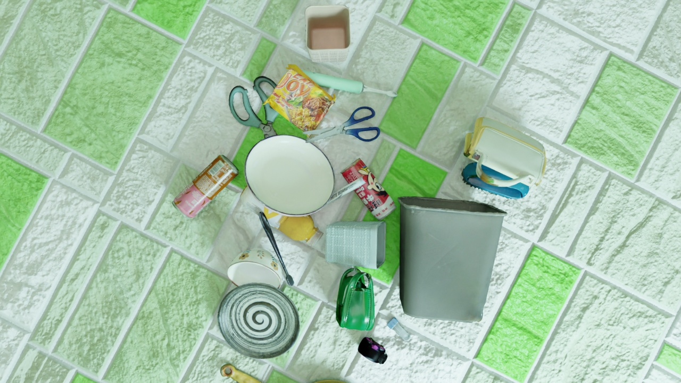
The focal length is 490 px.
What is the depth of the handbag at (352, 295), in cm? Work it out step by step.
Edge pixels: (355, 267), (354, 329)
Real size across the view ≈ 12.8 cm
Size in pixels = √((355 − 354)² + (329 − 267)²) = 62 px
Distance from the camera = focal length × real size / size in pixels = 490 × 12.8 / 62 = 101.2 cm
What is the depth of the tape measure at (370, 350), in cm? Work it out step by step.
Edge pixels: (360, 341), (386, 360)
Real size across the view ≈ 6.7 cm
Size in pixels = √((386 − 360)² + (360 − 341)²) = 32 px
Distance from the camera = focal length × real size / size in pixels = 490 × 6.7 / 32 = 102.6 cm
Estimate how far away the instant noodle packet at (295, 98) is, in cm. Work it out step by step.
Edge pixels: (277, 83), (324, 116)
Real size across the view ≈ 12.1 cm
Size in pixels = √((324 − 277)² + (116 − 83)²) = 57 px
Distance from the camera = focal length × real size / size in pixels = 490 × 12.1 / 57 = 104.0 cm
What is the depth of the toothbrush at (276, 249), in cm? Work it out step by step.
Edge pixels: (260, 212), (291, 286)
Real size across the view ≈ 16.9 cm
Size in pixels = √((291 − 260)² + (286 − 212)²) = 80 px
Distance from the camera = focal length × real size / size in pixels = 490 × 16.9 / 80 = 103.5 cm
